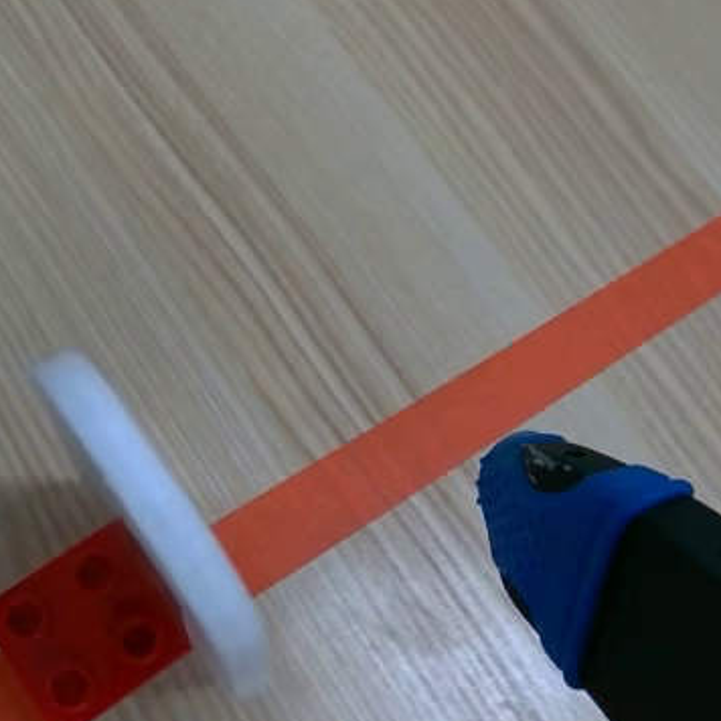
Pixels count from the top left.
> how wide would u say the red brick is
The red brick is roughly 1.4 in across.
